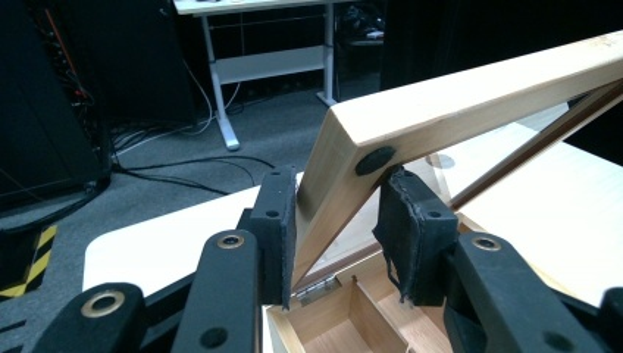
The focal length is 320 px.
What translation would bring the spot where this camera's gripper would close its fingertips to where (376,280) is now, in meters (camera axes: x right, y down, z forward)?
(0.053, 0.092, 0.193)

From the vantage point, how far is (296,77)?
8.117 feet

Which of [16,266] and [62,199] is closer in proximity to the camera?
[16,266]

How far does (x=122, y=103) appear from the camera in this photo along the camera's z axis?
180.3 cm

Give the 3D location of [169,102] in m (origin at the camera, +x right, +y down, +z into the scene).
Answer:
(-0.799, -0.420, 1.789)

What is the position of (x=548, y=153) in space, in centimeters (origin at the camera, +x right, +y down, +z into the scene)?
(42.8, -4.2, 57.1)

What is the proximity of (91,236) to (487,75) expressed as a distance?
1.507 meters

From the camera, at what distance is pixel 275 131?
1.966 meters

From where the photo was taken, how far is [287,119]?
2089mm

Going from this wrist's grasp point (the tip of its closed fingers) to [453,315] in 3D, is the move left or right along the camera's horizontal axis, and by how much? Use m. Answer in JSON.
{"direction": "right", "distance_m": 0.022}

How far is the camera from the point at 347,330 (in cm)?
31.3

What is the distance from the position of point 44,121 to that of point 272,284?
1.578m

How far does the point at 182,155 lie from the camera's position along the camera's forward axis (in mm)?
1751

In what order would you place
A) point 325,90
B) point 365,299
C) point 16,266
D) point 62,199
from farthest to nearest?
point 325,90 → point 62,199 → point 16,266 → point 365,299

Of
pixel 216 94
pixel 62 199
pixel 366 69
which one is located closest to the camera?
pixel 62 199

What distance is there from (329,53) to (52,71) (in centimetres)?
146.8

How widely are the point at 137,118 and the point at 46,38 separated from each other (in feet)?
1.797

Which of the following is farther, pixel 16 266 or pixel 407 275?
pixel 16 266

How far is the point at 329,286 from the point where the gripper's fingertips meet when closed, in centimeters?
18.2

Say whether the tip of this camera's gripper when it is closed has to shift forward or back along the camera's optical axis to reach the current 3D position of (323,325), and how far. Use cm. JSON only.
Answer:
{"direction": "forward", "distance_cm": 18.7}

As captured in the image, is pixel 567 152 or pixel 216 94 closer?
pixel 567 152

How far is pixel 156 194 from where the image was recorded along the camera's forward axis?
146.8 cm

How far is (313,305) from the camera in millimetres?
267

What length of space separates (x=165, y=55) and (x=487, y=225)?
167.9cm

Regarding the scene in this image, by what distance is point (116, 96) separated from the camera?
177.2 cm

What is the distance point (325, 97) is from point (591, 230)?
6.471 feet

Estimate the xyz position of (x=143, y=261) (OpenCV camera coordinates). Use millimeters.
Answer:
(-208, 104, 391)
